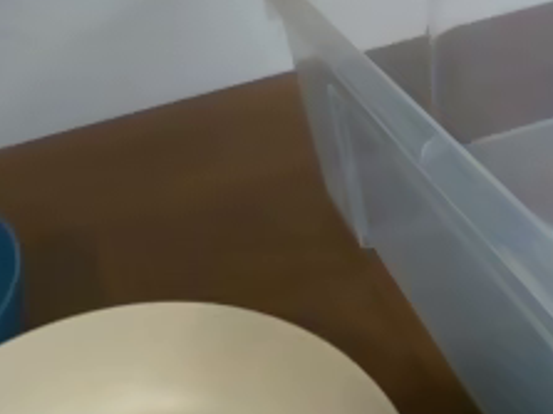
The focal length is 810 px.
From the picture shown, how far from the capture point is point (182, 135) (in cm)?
57.1

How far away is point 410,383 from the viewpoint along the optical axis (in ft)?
1.120

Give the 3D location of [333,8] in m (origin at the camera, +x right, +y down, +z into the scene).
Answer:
(0.029, -0.108, 0.443)

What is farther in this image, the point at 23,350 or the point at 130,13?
the point at 130,13

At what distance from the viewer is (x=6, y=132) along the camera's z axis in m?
0.603

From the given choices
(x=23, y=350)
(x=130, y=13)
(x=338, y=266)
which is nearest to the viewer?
(x=23, y=350)

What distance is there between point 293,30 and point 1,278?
196mm

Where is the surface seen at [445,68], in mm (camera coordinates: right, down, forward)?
(94, -79, 473)

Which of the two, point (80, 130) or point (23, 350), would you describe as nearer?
point (23, 350)

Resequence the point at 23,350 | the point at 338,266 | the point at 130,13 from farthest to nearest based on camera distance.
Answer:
the point at 130,13, the point at 338,266, the point at 23,350

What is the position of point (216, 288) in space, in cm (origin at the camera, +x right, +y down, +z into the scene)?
(-3.2, 4.2, 41.5)

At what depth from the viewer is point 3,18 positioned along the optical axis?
562 millimetres

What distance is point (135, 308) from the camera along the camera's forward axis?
0.327 m

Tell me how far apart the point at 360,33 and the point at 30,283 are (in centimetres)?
23.2

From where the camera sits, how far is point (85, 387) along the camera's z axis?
1.074ft

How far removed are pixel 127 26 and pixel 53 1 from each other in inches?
2.26

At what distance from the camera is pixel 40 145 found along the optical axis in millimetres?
601

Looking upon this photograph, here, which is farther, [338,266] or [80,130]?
[80,130]

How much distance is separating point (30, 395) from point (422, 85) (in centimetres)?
28.1

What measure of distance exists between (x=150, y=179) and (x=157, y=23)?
0.137 m

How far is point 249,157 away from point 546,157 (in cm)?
17.9

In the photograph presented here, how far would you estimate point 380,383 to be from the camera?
1.128ft

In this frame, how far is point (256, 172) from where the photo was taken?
0.513 metres
